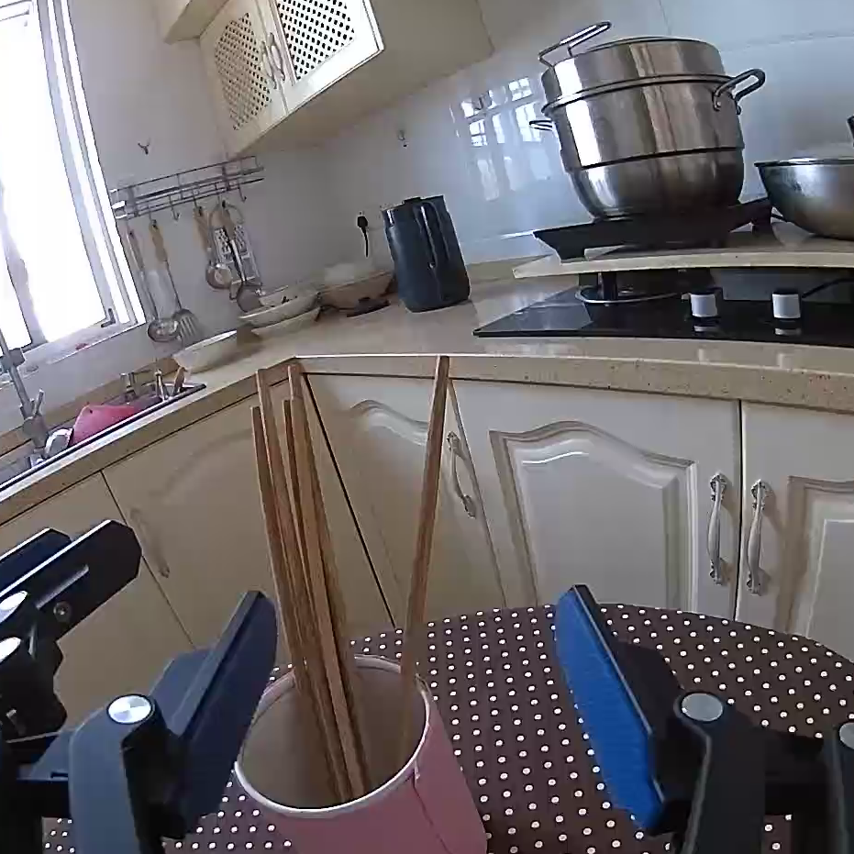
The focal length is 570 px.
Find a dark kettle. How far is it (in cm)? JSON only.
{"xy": [420, 225], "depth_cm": 107.2}
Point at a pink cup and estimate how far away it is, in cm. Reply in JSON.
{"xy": [400, 850], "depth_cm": 17.5}
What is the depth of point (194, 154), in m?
1.38
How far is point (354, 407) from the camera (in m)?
1.02
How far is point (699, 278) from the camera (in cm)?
65.1
